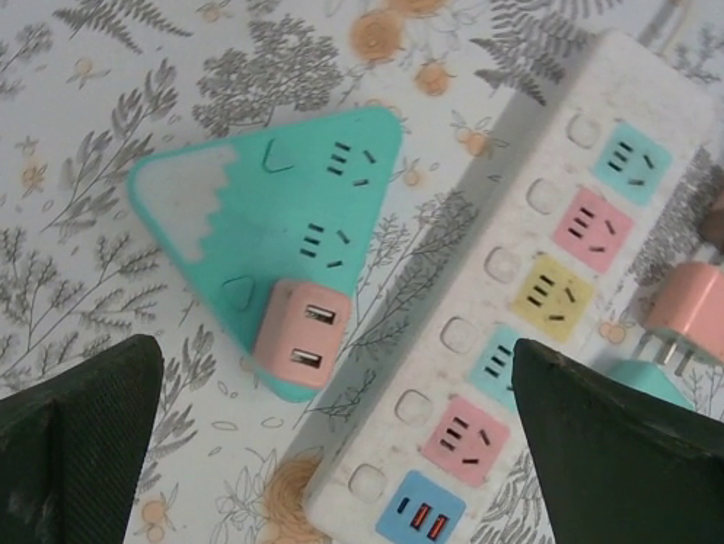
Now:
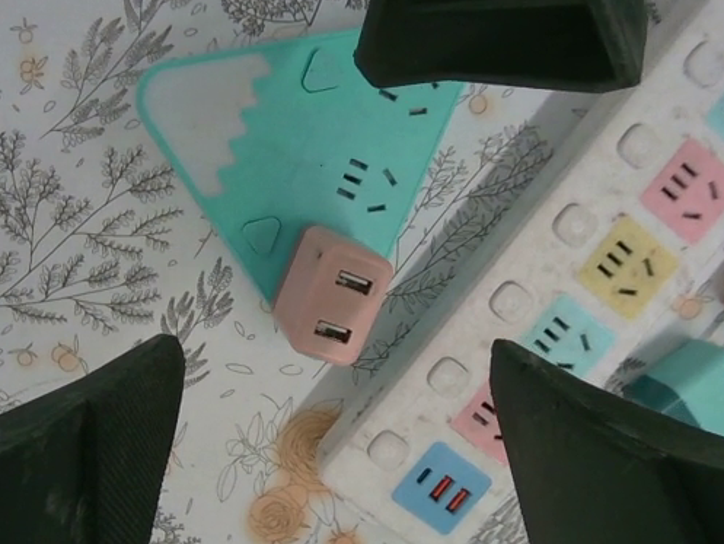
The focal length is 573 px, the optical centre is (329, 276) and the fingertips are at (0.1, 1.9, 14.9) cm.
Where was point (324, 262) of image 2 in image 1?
[293, 298]
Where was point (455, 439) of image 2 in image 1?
[427, 467]
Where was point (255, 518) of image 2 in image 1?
out of view
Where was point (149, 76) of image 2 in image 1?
[138, 167]
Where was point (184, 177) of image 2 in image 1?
[169, 249]
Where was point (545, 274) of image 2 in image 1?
[484, 308]
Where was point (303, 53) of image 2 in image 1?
[263, 142]
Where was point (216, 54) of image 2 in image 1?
[193, 147]
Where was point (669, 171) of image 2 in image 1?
[571, 214]
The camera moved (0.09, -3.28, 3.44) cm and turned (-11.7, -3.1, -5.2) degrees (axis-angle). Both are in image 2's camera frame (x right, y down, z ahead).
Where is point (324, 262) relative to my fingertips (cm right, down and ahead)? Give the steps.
In image 1: (293, 298)
Lens distortion: small
With the camera's turn undone = (293, 298) rotated by (11.7, 3.1, 5.2) degrees = (327, 178)
Parallax in y = 178 - 262 = -84 px
Pixels from centre = 178 - 276 = -98 px
Depth = (focal length · move down - pixels from centre · move ahead) / parallax = (573 · (-3.28) - (-98) · 3.44) / (-84) = (-1879.44 - (-337.12)) / (-84) = -1542.32 / (-84) = 18.4 cm
Right of the camera = (x - centre x) · depth / focal length = (324 - 329) · 18.4 / 573 = -0.2 cm
Down from the camera = (y - centre y) · depth / focal length = (262 - 276) · 18.4 / 573 = -0.4 cm
Offset = (right, down, depth) - fingertips = (-0.2, -0.4, 18.4) - (0.1, 1.9, 14.9) = (-0.3, -2.3, 3.5) cm
Between the fingers? no
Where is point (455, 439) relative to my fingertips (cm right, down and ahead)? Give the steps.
In image 1: (427, 467)
Lens distortion: small
With the camera's turn undone = (427, 467) rotated by (11.7, 3.1, 5.2) degrees = (442, 354)
Parallax in y = 354 - 439 = -85 px
Pixels from centre = 354 - 276 = 78 px
Depth = (focal length · move down - pixels from centre · move ahead) / parallax = (573 · (-3.28) - 78 · 3.44) / (-85) = (-1879.44 - 268.32) / (-85) = -2147.76 / (-85) = 25.3 cm
Right of the camera = (x - centre x) · depth / focal length = (455 - 329) · 25.3 / 573 = 5.6 cm
Down from the camera = (y - centre y) · depth / focal length = (439 - 276) · 25.3 / 573 = 7.2 cm
Offset = (right, down, depth) - fingertips = (5.6, 7.2, 25.3) - (0.1, 1.9, 14.9) = (5.5, 5.3, 10.4) cm
Between the fingers? no
